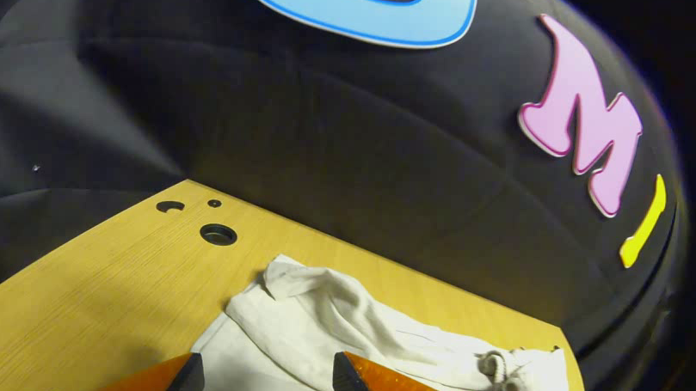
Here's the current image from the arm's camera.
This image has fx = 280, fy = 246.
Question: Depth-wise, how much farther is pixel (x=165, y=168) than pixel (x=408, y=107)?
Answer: About 0.058 metres.

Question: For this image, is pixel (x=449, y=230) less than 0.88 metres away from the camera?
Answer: Yes.

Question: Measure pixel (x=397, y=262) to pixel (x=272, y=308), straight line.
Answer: About 0.277 metres.

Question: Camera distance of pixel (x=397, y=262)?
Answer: About 0.470 metres.

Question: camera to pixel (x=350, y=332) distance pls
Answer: About 0.248 metres.

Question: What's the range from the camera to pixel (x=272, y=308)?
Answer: About 0.246 metres.

